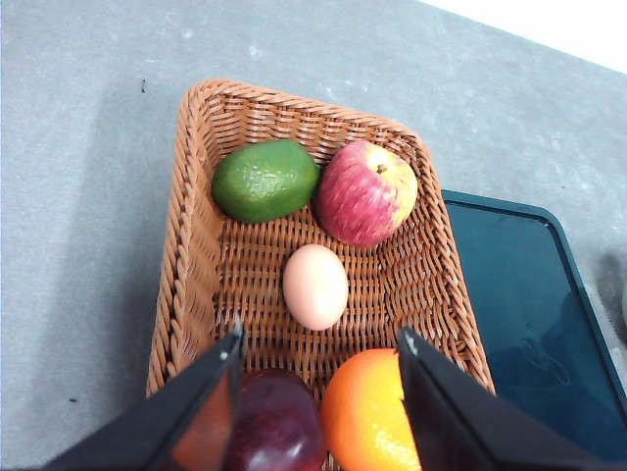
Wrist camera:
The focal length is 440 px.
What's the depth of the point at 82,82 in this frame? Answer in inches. About 14.0in
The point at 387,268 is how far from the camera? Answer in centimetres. About 34.9cm
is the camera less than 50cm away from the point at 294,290 Yes
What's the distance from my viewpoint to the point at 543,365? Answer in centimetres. About 37.4cm
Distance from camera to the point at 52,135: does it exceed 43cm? No
